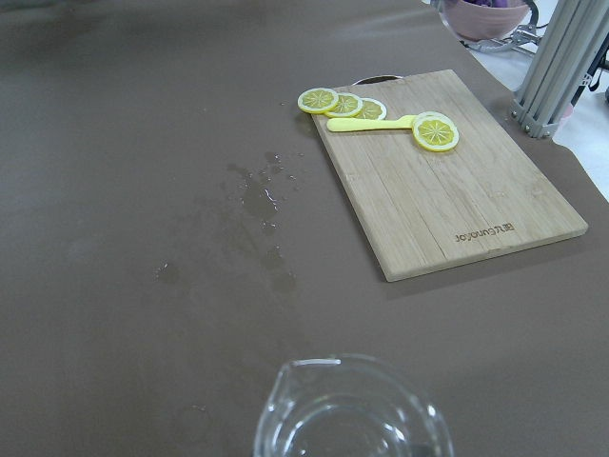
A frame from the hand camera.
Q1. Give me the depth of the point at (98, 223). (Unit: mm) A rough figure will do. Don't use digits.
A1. Five hundred eight millimetres.

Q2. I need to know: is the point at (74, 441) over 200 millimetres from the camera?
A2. Yes.

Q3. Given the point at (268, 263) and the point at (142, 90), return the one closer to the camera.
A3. The point at (268, 263).

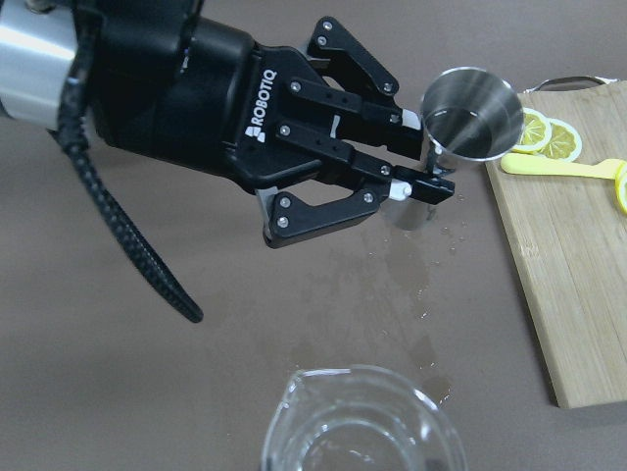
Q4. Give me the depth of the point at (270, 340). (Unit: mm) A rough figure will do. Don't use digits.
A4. Four hundred thirty-three millimetres.

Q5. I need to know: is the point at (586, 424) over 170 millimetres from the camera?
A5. Yes.

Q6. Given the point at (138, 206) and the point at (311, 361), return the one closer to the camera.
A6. The point at (311, 361).

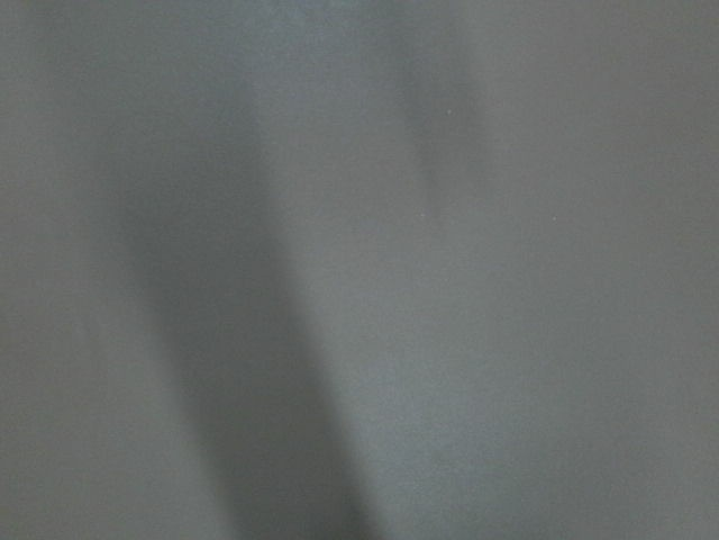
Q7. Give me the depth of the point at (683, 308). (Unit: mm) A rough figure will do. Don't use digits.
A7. Three hundred twenty-six millimetres.

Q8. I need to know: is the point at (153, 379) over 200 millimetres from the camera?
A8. Yes.

